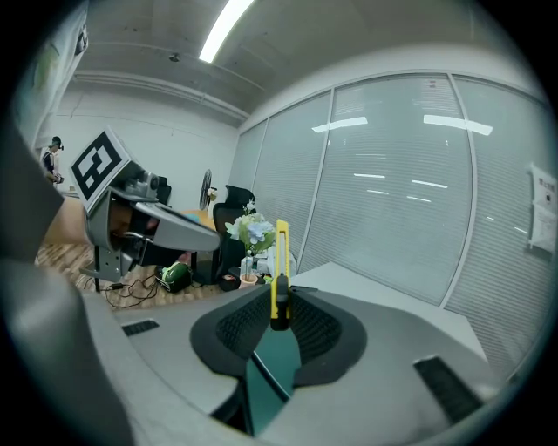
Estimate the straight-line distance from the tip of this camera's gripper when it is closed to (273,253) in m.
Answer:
1.04

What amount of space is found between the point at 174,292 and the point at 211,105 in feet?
10.51

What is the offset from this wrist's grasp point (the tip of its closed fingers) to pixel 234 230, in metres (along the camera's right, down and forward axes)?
(-0.113, -0.023, 0.236)

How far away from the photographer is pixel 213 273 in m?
1.43

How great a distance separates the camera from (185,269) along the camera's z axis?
121.0 centimetres

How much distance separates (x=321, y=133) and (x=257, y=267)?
1365 mm

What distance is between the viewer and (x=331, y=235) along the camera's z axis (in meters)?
0.96

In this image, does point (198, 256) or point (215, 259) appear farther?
point (198, 256)

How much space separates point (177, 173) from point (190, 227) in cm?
297.4

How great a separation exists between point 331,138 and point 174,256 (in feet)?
4.27

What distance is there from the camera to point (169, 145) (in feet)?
6.41

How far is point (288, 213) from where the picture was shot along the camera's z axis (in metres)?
1.34

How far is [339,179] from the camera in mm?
945

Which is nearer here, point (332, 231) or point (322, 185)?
point (332, 231)

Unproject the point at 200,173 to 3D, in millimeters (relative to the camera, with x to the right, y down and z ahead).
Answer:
(-1631, -964, 2437)

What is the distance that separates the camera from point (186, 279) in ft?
3.94

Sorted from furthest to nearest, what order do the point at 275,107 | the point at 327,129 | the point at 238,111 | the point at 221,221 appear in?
1. the point at 238,111
2. the point at 275,107
3. the point at 327,129
4. the point at 221,221

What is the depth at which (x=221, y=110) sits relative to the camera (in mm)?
2117

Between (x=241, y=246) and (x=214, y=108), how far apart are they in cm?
285.6

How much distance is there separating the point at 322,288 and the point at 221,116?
141.84 inches

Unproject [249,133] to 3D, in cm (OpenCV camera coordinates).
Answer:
(-55.8, -167.5, 225.2)

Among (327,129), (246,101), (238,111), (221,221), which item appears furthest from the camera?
(246,101)

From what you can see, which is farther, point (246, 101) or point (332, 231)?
point (246, 101)

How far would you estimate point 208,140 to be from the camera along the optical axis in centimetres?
238.2

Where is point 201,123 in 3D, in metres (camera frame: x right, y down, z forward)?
(-1.656, -2.085, 2.205)

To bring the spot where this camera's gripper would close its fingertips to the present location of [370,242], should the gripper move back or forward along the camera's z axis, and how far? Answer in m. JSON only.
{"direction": "forward", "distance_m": 0.639}

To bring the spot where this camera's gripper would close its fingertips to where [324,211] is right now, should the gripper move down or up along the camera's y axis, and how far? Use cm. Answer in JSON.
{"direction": "up", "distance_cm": 12.0}
